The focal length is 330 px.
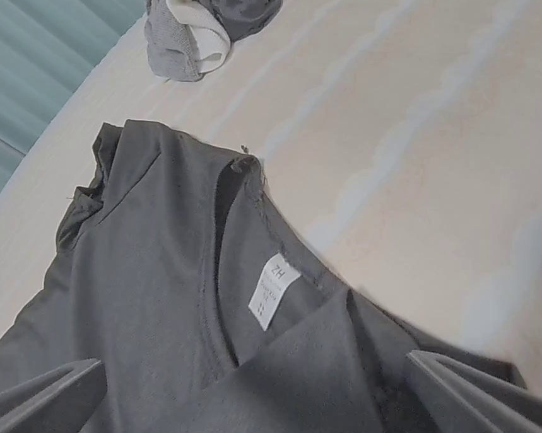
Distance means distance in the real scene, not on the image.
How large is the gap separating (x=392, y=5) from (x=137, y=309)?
27.8 cm

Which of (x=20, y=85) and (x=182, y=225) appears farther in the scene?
(x=20, y=85)

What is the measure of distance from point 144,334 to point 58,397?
0.411 ft

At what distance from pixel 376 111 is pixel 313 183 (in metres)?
0.05

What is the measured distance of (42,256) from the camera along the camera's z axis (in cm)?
37.6

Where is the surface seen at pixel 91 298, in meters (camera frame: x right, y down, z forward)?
(-0.140, 0.066, 0.233)

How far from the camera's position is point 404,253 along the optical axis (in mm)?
126

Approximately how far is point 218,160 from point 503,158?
0.16 metres

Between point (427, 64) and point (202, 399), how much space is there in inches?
8.17

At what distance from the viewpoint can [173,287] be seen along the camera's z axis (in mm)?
191

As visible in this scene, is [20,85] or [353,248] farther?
[20,85]

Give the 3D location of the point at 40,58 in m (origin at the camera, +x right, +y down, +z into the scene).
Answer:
(-1.069, -0.734, 1.208)

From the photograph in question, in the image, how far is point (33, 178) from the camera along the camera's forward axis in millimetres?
736

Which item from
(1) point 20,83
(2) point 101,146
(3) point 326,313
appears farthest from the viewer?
(1) point 20,83

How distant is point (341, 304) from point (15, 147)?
1.87 metres

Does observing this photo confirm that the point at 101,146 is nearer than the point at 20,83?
Yes

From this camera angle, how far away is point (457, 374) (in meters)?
0.08

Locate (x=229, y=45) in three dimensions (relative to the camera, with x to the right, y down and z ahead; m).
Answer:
(-0.043, -0.185, 0.326)

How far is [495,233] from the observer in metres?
0.11

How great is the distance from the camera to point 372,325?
0.369 ft

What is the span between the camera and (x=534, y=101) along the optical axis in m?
0.12

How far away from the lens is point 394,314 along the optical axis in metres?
0.12

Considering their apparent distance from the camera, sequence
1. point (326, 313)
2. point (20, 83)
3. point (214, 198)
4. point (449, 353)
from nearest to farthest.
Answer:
point (449, 353) < point (326, 313) < point (214, 198) < point (20, 83)
